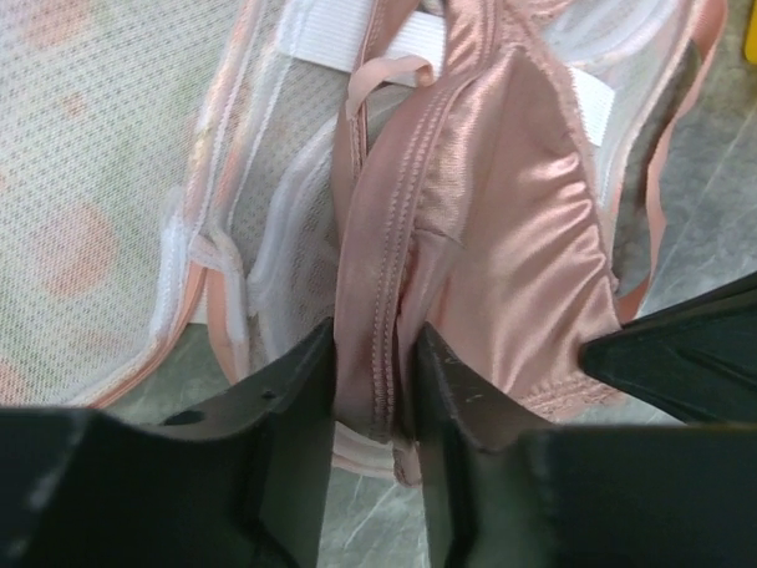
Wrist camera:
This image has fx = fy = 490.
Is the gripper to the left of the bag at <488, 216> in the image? yes
